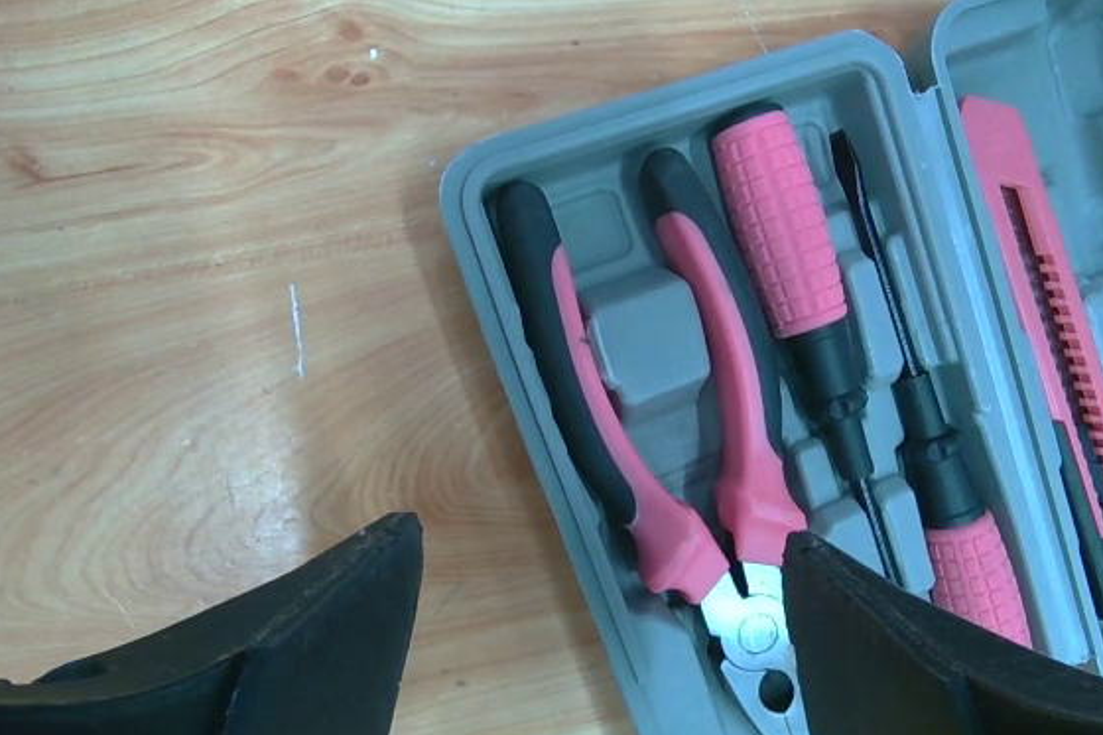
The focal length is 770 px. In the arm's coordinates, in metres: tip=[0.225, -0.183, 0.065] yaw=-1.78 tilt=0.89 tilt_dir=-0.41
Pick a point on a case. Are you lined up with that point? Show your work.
Case: at (469, 233)
Where the gripper would land if it went straight down: (561, 519)
Offset right in the image ≈ -0.024 m
Offset up in the image ≈ 0.068 m
Image right, in the arm's axes = (cos(yaw), sin(yaw)) = (cos(-1.78), sin(-1.78)) = (-0.208, -0.978)
Image up, in the arm's axes = (-sin(yaw), cos(yaw)) = (0.978, -0.208)
Move = offset right · image right + offset up · image up = -0.024 · (-0.208, -0.978) + 0.068 · (0.978, -0.208) = (0.071, 0.009) m
Goal = tip + move = (0.225, -0.183) + (0.071, 0.009) = (0.296, -0.174) m
Length of the move = √(0.071² + 0.009²) = 0.072 m
Lined up (within 0.02 m)? 0.072 ≥ 0.02, so no
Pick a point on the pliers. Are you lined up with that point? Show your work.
Pliers: at (641, 489)
Where the gripper would land if it went straight down: (561, 519)
Offset right in the image ≈ 0.020 m
Offset up in the image ≈ 0.007 m
Image right, in the arm's axes = (cos(yaw), sin(yaw)) = (cos(-1.78), sin(-1.78)) = (-0.208, -0.978)
Image up, in the arm's axes = (-sin(yaw), cos(yaw)) = (0.978, -0.208)
Move = offset right · image right + offset up · image up = 0.020 · (-0.208, -0.978) + 0.007 · (0.978, -0.208) = (0.003, -0.021) m
Goal = tip + move = (0.225, -0.183) + (0.003, -0.021) = (0.228, -0.204) m
Length of the move = √(0.003² + (-0.021)²) = 0.021 m
Lined up (within 0.02 m)? 0.021 ≥ 0.02, so no
